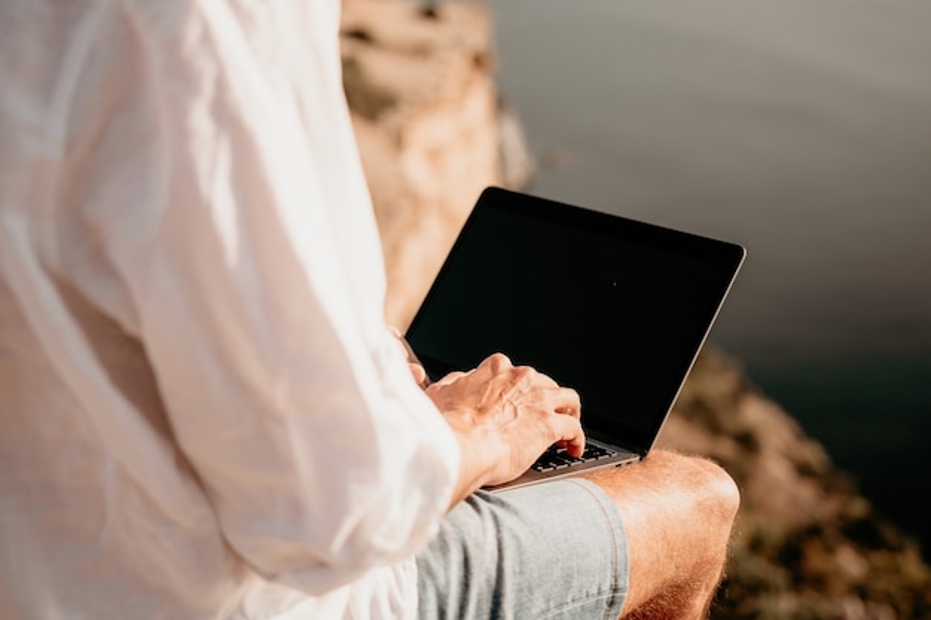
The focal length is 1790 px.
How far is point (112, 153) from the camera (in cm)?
118.5
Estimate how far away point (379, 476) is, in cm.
124.4
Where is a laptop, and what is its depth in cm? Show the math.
Location: (579, 312)
Opposite edges: (436, 277), (701, 345)
Size in the image = √((701 - 436)² + (345 - 277)²) = 274 px
Actual size ≈ 28.0 cm
Distance = focal length · actual size / size in the image = 1790 · 28.0 / 274 = 182.9 cm
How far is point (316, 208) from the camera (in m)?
1.225
